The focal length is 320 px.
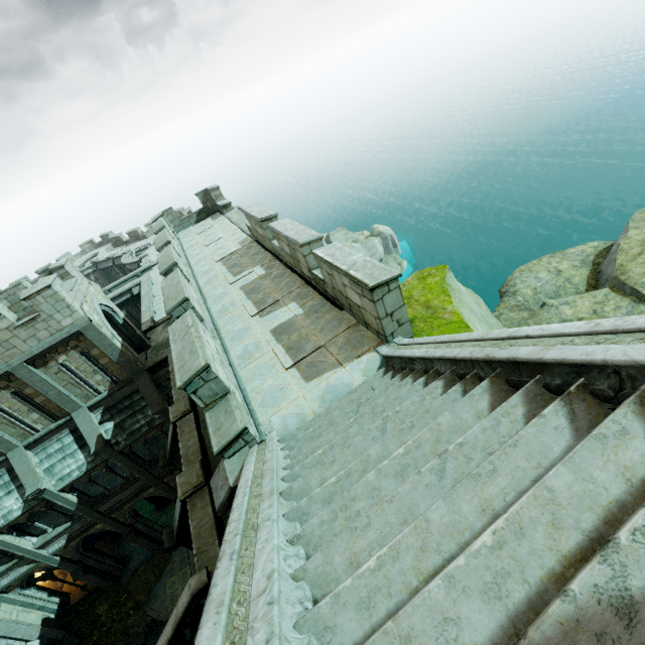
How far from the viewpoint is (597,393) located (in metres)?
1.96

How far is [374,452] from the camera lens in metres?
2.93

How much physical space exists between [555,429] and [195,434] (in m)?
12.2

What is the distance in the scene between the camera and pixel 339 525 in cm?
237

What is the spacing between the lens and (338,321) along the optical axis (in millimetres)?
7070

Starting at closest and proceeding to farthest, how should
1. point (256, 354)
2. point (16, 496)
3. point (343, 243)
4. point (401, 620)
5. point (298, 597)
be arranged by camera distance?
1. point (401, 620)
2. point (298, 597)
3. point (256, 354)
4. point (16, 496)
5. point (343, 243)

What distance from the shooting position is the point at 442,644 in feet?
4.17

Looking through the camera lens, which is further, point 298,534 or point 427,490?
point 298,534

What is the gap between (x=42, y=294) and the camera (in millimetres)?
13273

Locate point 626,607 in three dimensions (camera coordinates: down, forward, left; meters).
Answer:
(0.90, 1.02, -0.96)

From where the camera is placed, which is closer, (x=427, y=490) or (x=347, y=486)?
(x=427, y=490)

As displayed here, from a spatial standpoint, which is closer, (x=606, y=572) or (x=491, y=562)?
(x=606, y=572)

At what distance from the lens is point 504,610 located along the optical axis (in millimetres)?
1281

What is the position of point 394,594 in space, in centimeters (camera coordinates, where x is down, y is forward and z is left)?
(136, 162, -36)

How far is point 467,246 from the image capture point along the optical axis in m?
53.7

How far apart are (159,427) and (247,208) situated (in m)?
12.7

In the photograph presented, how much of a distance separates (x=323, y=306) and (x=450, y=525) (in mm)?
6245

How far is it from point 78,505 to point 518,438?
21920 mm

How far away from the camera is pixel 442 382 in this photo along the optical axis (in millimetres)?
3469

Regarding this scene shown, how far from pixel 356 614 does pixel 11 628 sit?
26339 millimetres

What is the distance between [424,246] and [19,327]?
2125 inches

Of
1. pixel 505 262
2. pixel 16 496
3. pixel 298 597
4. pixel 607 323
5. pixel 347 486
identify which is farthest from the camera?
pixel 505 262

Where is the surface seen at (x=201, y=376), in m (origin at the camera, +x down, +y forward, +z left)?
(0.89, 5.34, 2.01)
